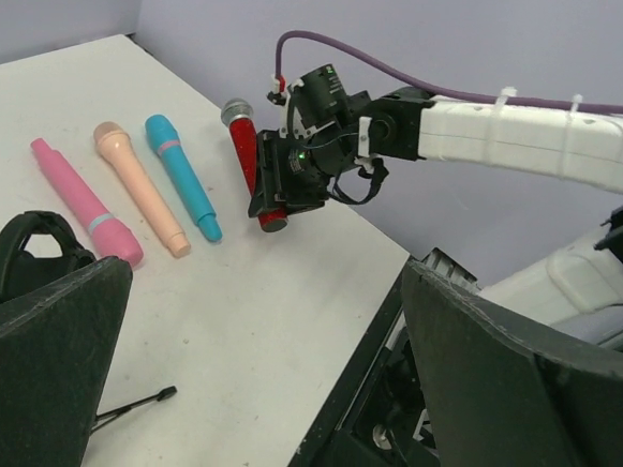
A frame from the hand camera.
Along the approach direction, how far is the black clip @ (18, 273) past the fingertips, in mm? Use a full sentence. To be level with the black clip @ (18, 273), the gripper must still advance 32 millimetres.
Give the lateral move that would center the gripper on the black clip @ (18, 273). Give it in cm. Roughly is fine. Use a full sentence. I need to move sideways to line up with the black clip @ (18, 273), and the move is 12 centimetres to the left.
